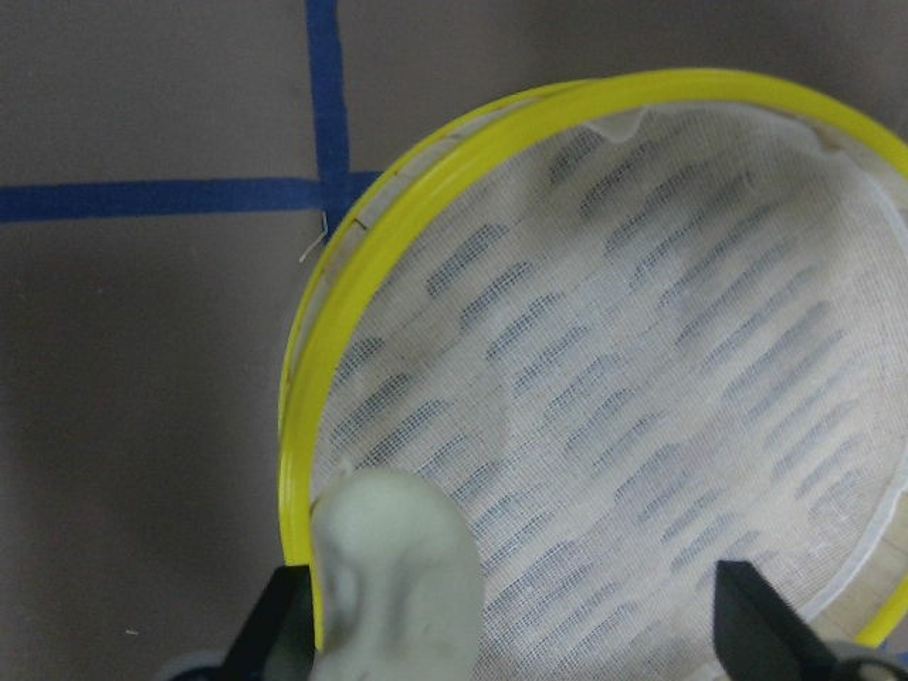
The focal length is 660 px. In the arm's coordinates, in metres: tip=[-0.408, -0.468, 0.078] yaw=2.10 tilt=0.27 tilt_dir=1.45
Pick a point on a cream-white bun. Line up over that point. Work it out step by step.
Cream-white bun: at (399, 582)
Spot straight below the gripper: (458, 474)
Error right in the image ≈ -0.026 m
Error up in the image ≈ -0.008 m
Image right, in the arm's axes = (cos(yaw), sin(yaw)) = (cos(2.10), sin(2.10)) = (-0.505, 0.863)
Image up, in the arm's axes = (-sin(yaw), cos(yaw)) = (-0.863, -0.505)
Move = error right * image right + error up * image up = -0.026 * (-0.505, 0.863) + (-0.008) * (-0.863, -0.505) = (0.020, -0.018) m
Target = tip + move = (-0.408, -0.468) + (0.020, -0.018) = (-0.388, -0.486) m
Length of the move = sqrt(0.020^2 + (-0.018)^2) = 0.027 m
Lined up before moving (within 0.02 m)? 0.027 >= 0.02, so no
